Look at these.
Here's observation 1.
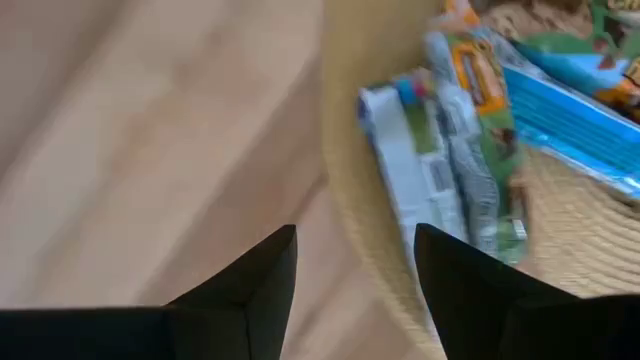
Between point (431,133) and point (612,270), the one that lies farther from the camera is point (612,270).
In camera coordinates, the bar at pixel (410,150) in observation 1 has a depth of 5.4 in.
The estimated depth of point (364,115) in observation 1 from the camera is 6.0 in.
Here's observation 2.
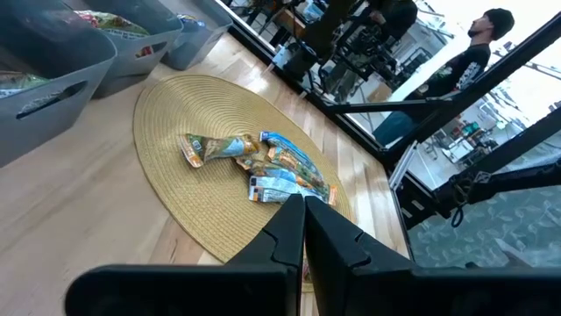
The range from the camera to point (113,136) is 10.8 in.
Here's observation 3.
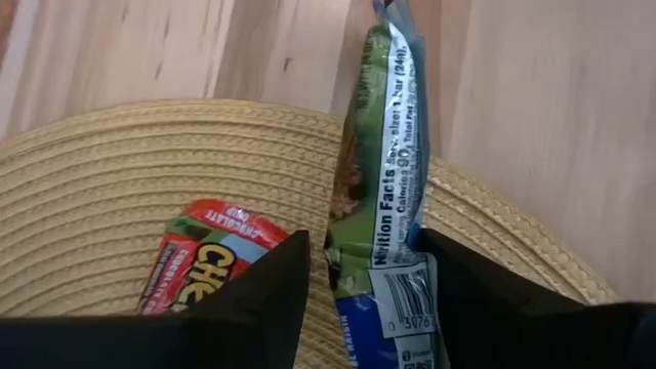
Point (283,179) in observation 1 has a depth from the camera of 6.2 in.
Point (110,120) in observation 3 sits 4.8 in from the camera.
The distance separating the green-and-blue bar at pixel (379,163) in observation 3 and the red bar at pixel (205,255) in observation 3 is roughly 2.3 in.
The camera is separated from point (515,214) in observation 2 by 85.1 in.
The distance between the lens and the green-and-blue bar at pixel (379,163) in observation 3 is 3.5 in.
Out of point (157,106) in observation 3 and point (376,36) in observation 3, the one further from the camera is point (157,106) in observation 3.
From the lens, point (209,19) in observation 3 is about 4.9 in away.
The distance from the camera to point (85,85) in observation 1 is 6.1 in.
